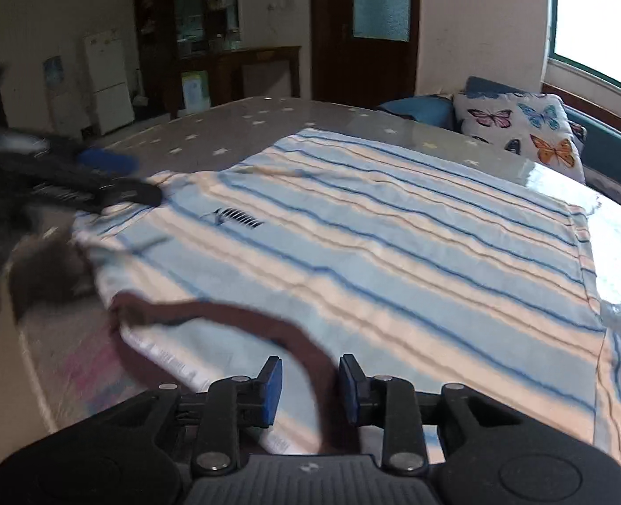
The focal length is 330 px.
The distance from the camera to the spot at pixel (x=337, y=157) comes out to 43cm.
The spot at pixel (x=49, y=418) is at a depth of 14cm.
In this photo, of the spot at pixel (x=273, y=247) and the spot at pixel (x=312, y=172), the one closer to the camera is the spot at pixel (x=273, y=247).
The spot at pixel (x=108, y=139) has a depth from the camera of 322cm.
Taking depth into account, the spot at pixel (x=108, y=139) and the spot at pixel (x=328, y=320) are 410cm apart.
The distance between the lens and the spot at pixel (x=328, y=320) is 20cm.
